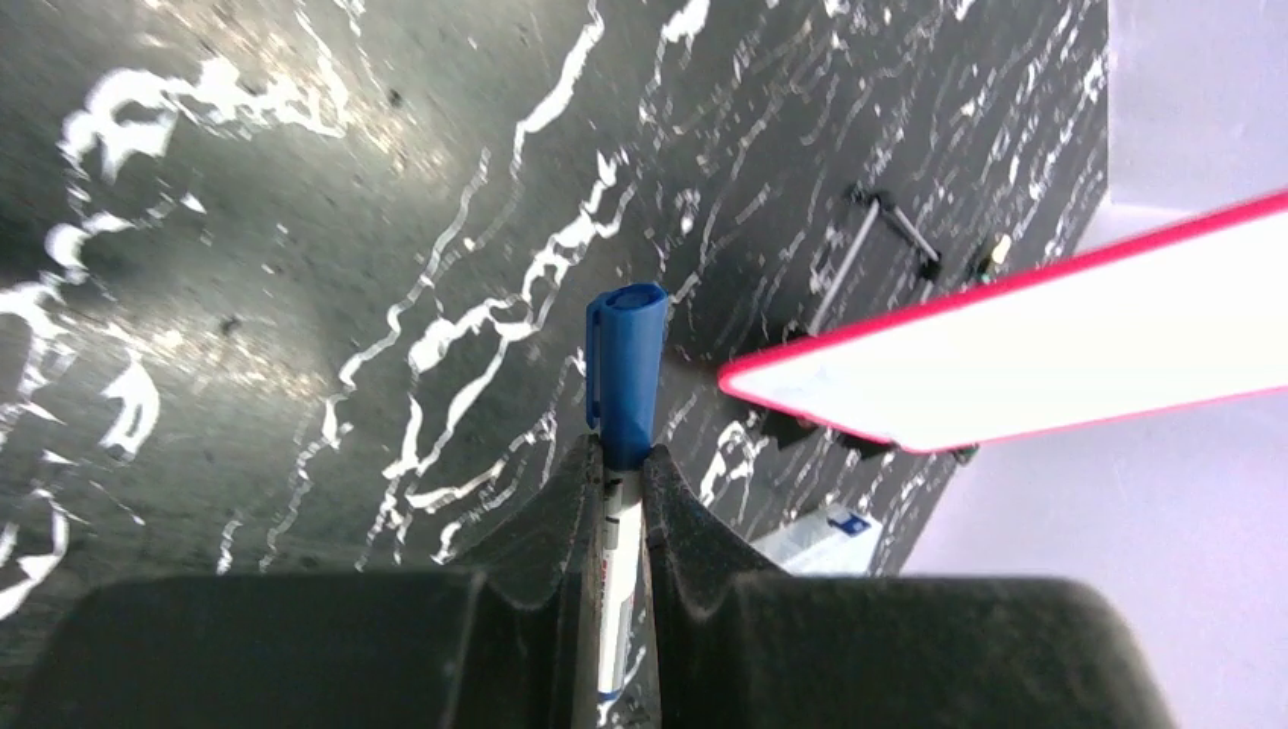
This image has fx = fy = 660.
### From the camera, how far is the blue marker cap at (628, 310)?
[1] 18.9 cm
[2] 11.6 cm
[2] 11.6 cm

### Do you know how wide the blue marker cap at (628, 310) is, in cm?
1.3 cm.

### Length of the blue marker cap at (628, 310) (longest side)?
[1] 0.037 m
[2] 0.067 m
[1] 0.037 m

